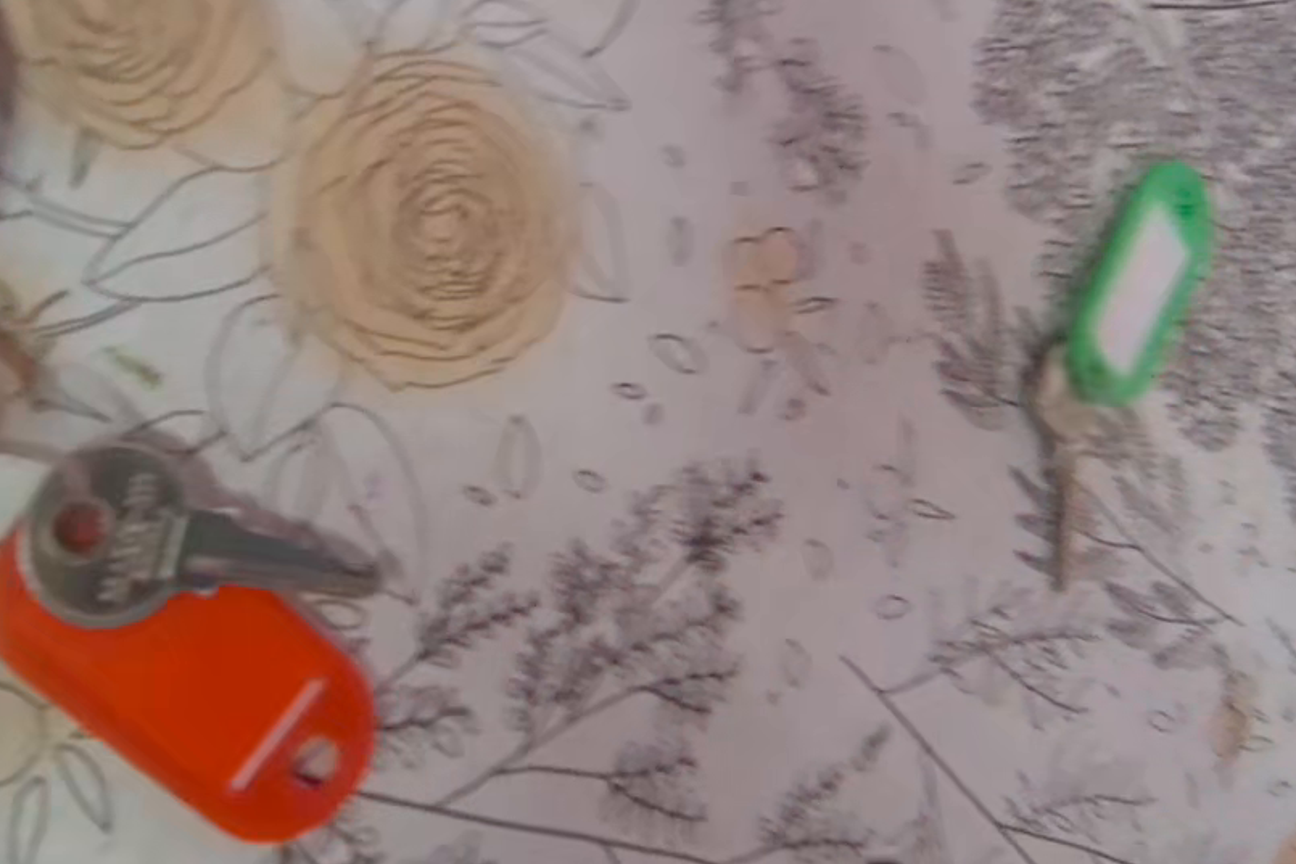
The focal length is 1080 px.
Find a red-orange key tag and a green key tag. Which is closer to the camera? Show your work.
Red-orange key tag: at (132, 620), depth ≈ 11.8 cm
Green key tag: at (1151, 266), depth ≈ 19.9 cm
Depths: 11.8 < 19.9
Closer: red-orange key tag
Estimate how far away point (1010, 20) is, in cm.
18.4
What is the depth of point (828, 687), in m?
0.170
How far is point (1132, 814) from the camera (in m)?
0.208
